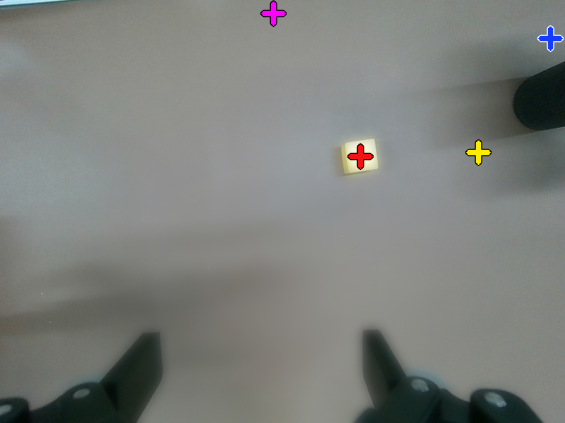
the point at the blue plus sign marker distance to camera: 57.4cm.
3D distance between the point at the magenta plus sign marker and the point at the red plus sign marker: 28.6cm.
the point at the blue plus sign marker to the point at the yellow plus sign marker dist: 22.2cm.
